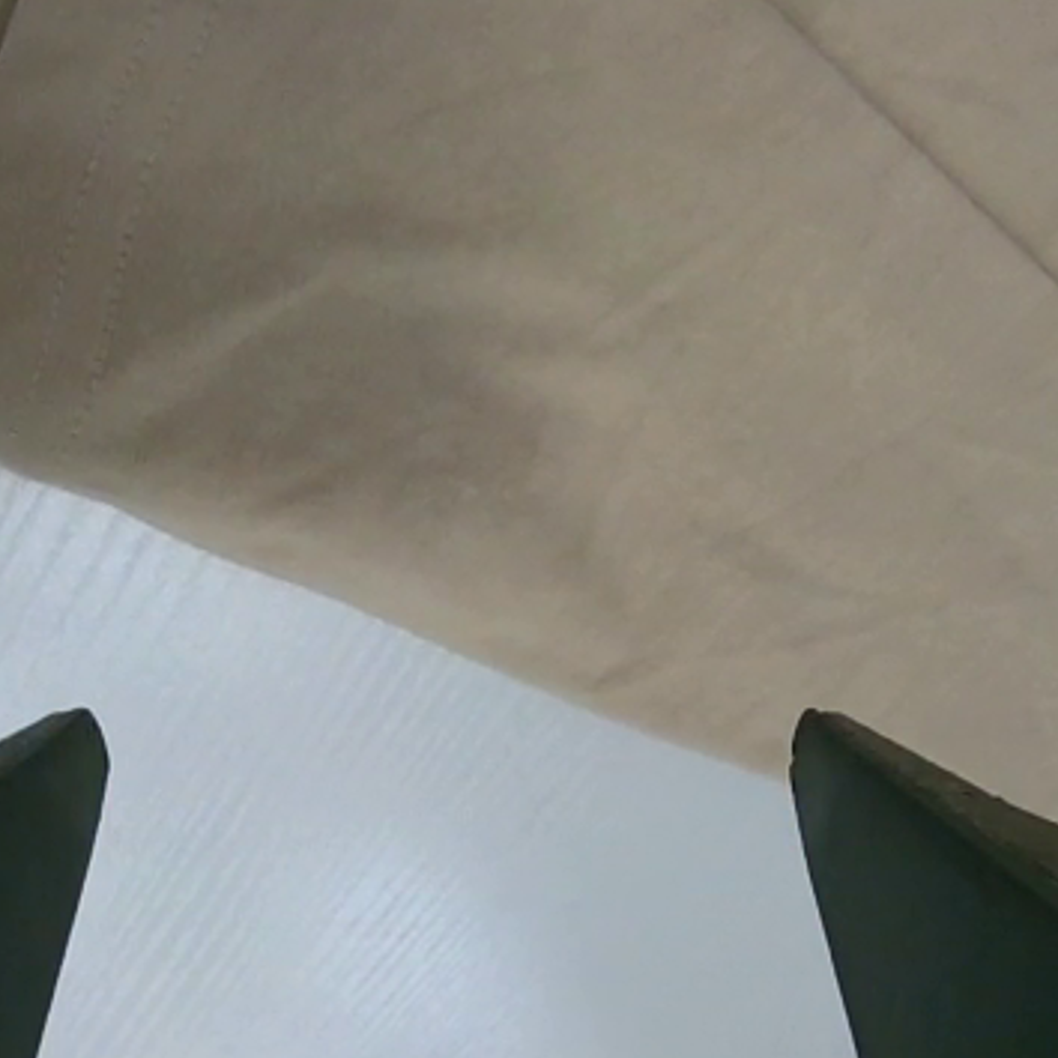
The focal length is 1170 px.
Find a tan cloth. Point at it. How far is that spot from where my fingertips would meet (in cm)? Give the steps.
Where the fingertips would meet: at (423, 749), depth ~ 14.9 cm
Tan cloth: at (419, 231), depth ~ 17.5 cm
Forward = object depth - fingertip depth = 17.5 - 14.9 = 2.6 cm
Right of the fingertips ~ -0.1 cm
Down from the fingertips ~ -7.5 cm
Total distance = sqrt(forward**2 + right**2 + down**2) = sqrt(2.6**2 + (-0.1)**2 + (-7.5)**2) = 7.9 cm
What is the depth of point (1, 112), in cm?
14.7
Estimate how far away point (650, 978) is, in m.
0.310
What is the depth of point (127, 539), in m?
0.188
